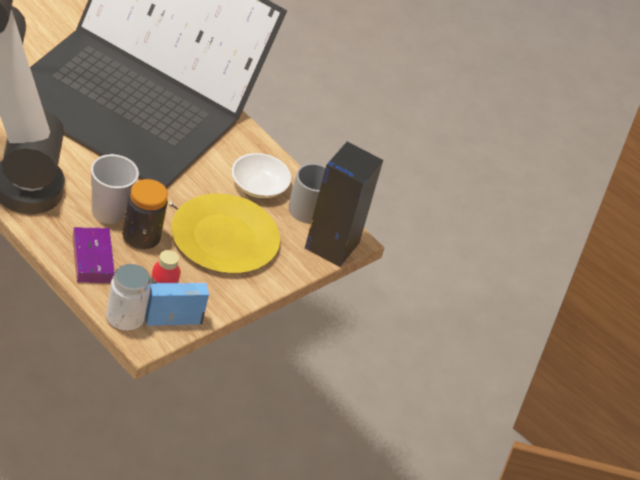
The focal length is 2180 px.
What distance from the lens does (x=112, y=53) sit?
3.921 m

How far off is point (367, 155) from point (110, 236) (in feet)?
1.451

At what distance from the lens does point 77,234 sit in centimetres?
357.4

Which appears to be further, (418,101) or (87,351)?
(418,101)

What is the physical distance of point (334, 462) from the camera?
4270mm

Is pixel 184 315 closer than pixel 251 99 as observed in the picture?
Yes

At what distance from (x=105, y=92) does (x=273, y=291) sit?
0.519 meters

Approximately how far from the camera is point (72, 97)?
382.0cm

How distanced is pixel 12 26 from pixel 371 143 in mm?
1662

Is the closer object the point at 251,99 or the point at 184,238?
the point at 184,238

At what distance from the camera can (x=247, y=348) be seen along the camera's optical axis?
14.554ft

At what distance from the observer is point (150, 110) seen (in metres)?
3.833

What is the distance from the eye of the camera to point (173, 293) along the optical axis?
345.7 centimetres

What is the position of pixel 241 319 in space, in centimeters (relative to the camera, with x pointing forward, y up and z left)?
(355.2, -12.9, 12.8)

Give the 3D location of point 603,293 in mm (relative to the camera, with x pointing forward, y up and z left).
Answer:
(4064, -100, -528)

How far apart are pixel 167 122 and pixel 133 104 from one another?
0.233 feet

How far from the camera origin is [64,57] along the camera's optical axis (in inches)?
153.12
